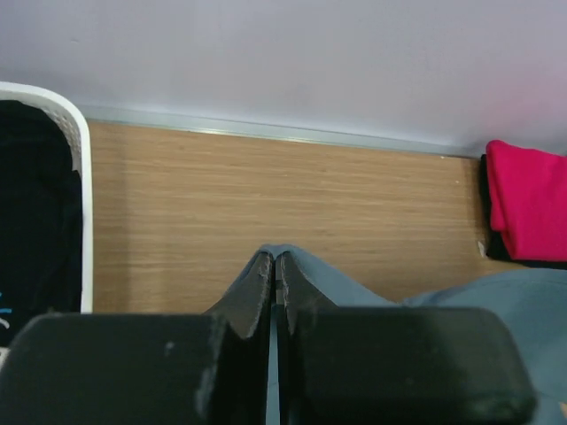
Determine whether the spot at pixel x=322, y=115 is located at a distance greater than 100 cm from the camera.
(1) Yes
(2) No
(2) No
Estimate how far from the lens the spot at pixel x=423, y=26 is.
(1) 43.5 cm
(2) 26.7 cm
(1) 43.5 cm
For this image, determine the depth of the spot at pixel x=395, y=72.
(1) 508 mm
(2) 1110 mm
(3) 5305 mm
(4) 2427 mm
(1) 508 mm
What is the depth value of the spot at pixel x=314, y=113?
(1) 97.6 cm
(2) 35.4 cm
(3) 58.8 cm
(3) 58.8 cm
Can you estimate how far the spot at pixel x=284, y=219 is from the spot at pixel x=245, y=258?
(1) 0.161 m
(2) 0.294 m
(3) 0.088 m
(3) 0.088 m
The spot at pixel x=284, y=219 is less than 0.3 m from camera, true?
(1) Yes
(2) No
(2) No
